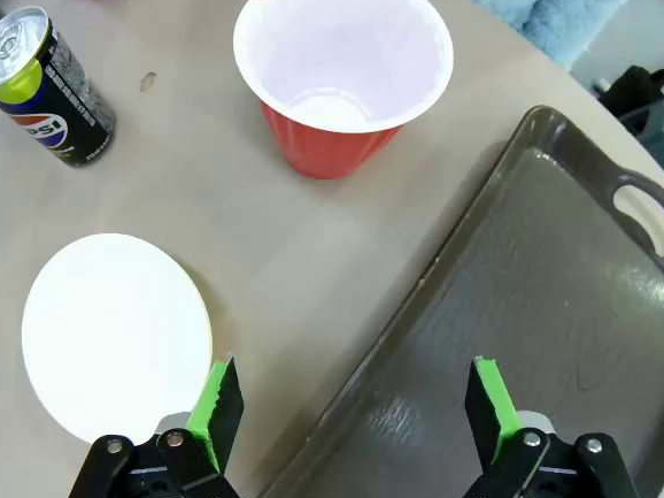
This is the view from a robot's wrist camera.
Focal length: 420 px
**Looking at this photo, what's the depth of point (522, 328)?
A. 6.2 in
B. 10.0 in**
B

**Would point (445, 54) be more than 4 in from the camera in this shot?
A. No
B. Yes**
B

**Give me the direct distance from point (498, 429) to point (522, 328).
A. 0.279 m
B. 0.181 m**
B

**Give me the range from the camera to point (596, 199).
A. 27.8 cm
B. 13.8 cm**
A

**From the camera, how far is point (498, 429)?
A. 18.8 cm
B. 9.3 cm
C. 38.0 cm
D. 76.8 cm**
B

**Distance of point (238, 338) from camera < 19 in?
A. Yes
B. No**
A

